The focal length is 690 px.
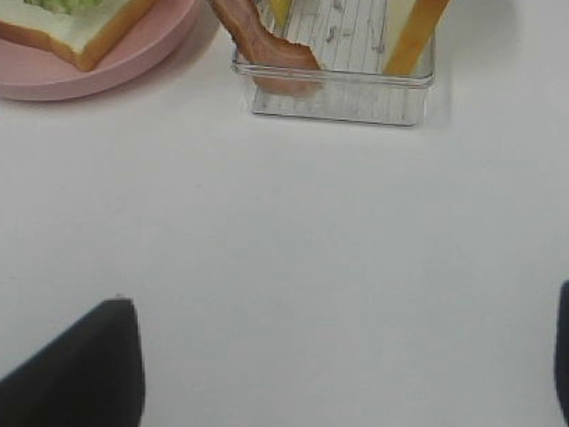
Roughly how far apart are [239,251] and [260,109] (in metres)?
0.113

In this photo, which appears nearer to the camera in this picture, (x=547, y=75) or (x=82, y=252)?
(x=82, y=252)

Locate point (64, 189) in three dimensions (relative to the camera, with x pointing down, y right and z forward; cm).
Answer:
(-1.6, -13.7, 45.2)

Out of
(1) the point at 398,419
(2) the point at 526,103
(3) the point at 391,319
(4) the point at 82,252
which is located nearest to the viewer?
(1) the point at 398,419

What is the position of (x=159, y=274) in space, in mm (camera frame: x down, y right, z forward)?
(34, -71, 410)

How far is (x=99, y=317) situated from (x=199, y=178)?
0.342m

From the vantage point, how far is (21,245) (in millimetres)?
430

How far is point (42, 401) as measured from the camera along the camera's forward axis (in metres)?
0.089

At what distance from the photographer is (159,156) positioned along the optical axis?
18.21 inches

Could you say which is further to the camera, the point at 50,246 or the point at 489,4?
the point at 489,4

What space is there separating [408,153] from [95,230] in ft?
0.658

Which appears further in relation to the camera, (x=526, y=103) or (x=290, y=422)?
(x=526, y=103)

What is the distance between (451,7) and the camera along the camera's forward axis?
0.532 m

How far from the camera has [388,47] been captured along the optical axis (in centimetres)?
47.8

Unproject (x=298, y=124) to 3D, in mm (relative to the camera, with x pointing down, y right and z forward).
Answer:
(-61, 9, 471)

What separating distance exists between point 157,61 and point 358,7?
0.163 meters

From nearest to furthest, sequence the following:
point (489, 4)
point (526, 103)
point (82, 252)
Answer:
point (82, 252), point (526, 103), point (489, 4)

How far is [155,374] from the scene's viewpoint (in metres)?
0.375

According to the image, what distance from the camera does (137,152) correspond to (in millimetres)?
466

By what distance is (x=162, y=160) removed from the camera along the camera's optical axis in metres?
0.460

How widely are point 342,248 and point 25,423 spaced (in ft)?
1.092

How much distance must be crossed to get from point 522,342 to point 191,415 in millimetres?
174

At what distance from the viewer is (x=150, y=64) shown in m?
0.497
